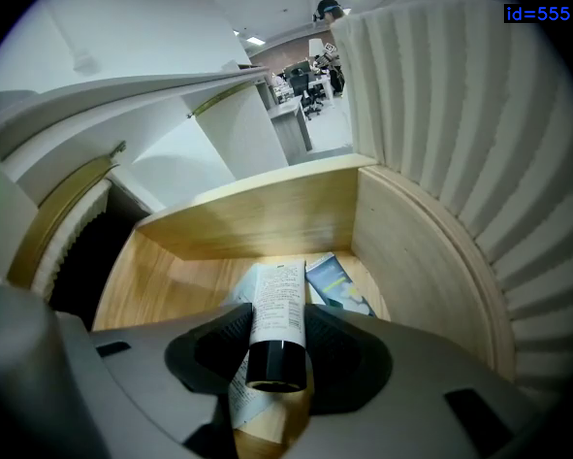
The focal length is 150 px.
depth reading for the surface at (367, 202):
79 mm
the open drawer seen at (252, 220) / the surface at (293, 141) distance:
1485 mm
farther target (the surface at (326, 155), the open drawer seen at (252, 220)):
the surface at (326, 155)
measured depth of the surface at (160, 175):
527 mm
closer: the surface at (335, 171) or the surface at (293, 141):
the surface at (335, 171)
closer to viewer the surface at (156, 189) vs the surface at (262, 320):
the surface at (262, 320)
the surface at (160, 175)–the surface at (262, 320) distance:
783 mm
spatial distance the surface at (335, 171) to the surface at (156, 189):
770 mm
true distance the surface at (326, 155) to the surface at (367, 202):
1414 mm
